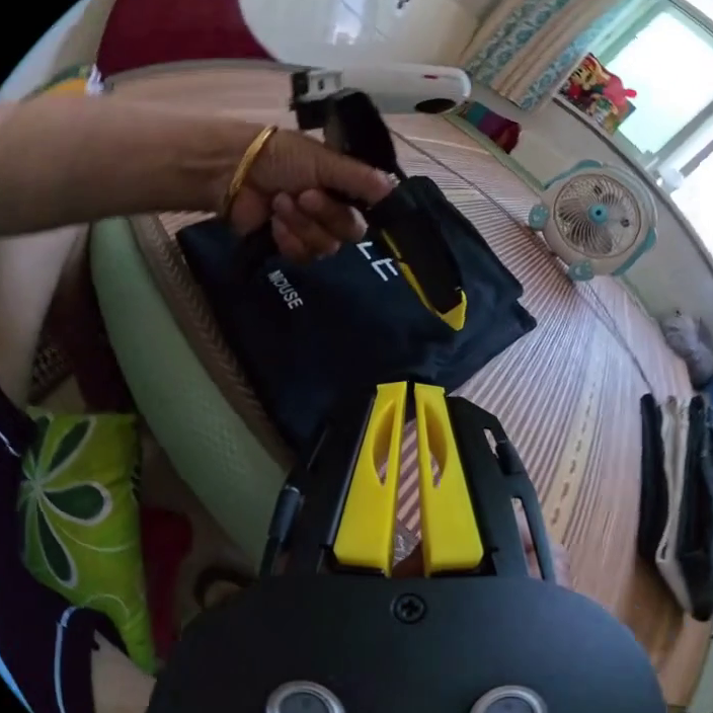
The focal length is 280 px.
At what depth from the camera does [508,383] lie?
0.331 meters

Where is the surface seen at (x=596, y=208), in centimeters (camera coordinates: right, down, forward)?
(62.4, -43.6, 53.7)

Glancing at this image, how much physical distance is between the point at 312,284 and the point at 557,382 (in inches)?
14.96

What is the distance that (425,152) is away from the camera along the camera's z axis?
742 mm

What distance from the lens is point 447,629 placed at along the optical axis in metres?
0.033

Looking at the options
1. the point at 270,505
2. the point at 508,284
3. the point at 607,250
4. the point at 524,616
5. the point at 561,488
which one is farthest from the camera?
the point at 607,250

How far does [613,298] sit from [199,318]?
3.982 ft

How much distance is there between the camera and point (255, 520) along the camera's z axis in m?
0.219

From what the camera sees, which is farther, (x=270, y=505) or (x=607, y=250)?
(x=607, y=250)

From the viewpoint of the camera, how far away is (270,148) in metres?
0.155

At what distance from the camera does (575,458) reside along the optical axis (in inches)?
11.56

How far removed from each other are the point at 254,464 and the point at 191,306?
6.88 inches

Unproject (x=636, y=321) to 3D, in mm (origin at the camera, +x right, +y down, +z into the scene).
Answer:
(1105, -182, 771)

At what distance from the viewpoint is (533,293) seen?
0.483 m

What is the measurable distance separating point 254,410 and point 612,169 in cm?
101.7

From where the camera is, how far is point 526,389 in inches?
13.20

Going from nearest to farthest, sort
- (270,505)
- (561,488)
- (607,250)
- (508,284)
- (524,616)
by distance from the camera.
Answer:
(524,616) → (270,505) → (561,488) → (508,284) → (607,250)

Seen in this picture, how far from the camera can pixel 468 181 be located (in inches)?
27.79

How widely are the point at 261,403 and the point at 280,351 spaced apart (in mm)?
50

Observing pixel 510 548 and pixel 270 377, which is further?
pixel 270 377

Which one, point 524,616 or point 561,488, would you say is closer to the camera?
point 524,616

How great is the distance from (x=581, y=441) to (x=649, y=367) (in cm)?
67.9

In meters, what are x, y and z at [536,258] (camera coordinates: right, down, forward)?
(0.432, -0.256, 0.589)
